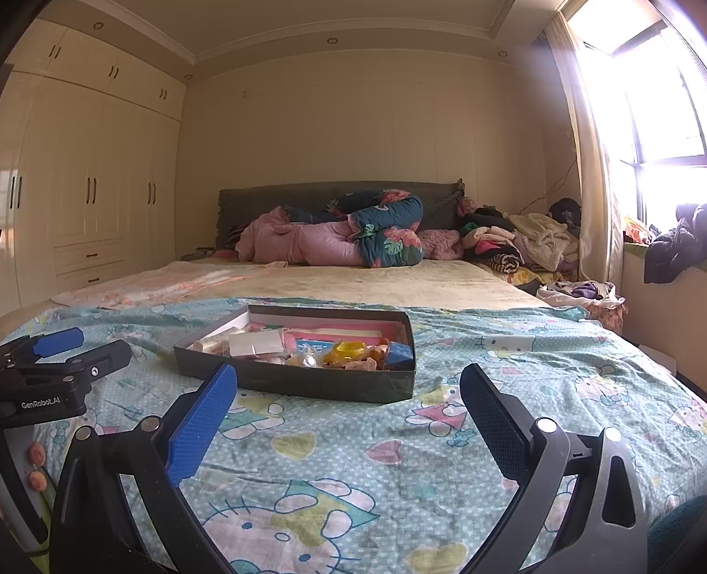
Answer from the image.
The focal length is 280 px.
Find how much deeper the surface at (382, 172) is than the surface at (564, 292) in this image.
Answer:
About 3.7 feet
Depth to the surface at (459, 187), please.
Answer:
About 6.9 feet
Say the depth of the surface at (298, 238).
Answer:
About 4.8 feet
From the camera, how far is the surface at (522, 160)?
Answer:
About 7.0 feet
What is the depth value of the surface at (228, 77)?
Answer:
About 7.3 feet
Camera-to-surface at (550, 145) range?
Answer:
About 6.1 feet
